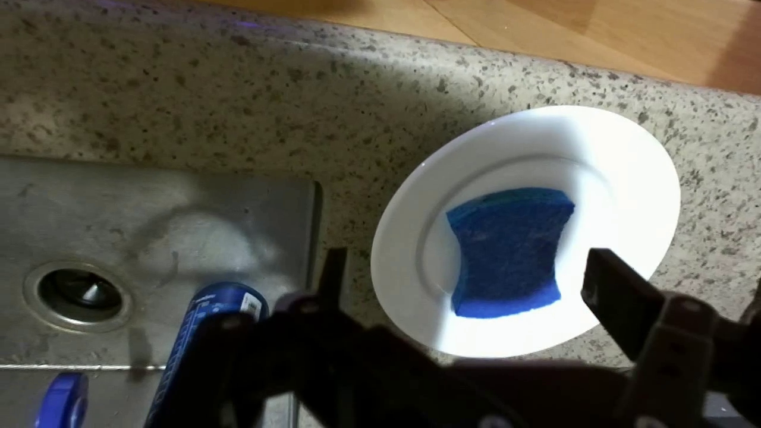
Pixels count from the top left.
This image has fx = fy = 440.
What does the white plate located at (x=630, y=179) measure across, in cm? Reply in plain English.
The white plate located at (x=630, y=179) measures 22.1 centimeters across.
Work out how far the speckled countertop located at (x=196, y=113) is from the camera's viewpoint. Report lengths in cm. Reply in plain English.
Looking through the camera, the speckled countertop located at (x=196, y=113) is about 24.3 centimeters away.
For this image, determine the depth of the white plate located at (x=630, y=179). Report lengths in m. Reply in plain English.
The white plate located at (x=630, y=179) sits 0.299 meters from the camera.
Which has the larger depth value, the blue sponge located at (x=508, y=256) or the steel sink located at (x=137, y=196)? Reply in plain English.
Seen from the camera, of the blue sponge located at (x=508, y=256) and the steel sink located at (x=137, y=196) the further one is the steel sink.
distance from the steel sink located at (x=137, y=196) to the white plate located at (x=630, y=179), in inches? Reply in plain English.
The actual distance between the steel sink located at (x=137, y=196) and the white plate located at (x=630, y=179) is close to 17.4 inches.
